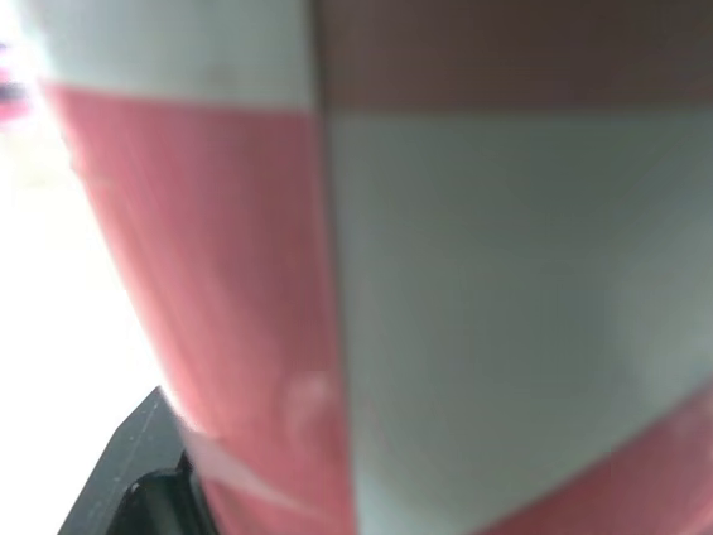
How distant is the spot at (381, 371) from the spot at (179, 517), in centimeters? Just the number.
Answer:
2.9
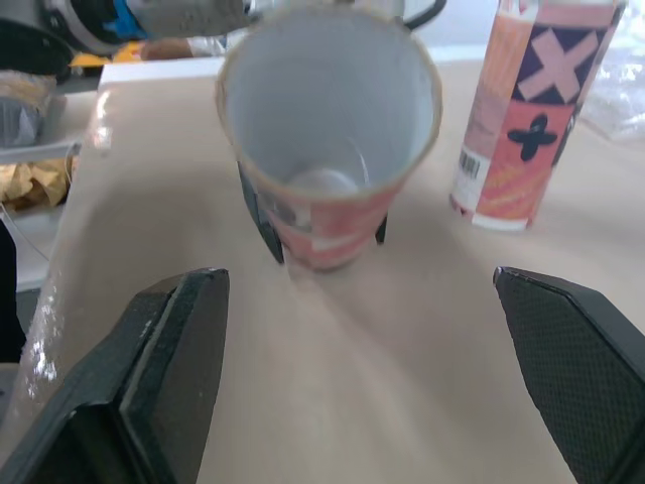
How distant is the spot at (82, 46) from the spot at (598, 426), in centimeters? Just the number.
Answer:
34.8
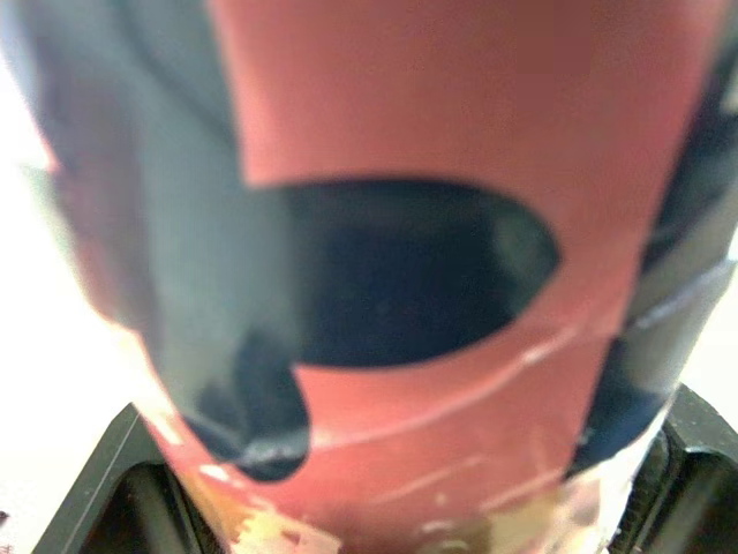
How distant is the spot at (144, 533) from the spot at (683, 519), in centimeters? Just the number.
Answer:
7.5
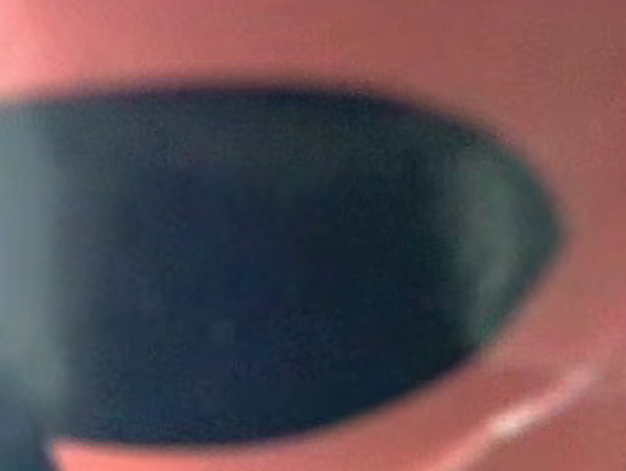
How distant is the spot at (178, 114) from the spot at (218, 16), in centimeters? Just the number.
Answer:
0.5
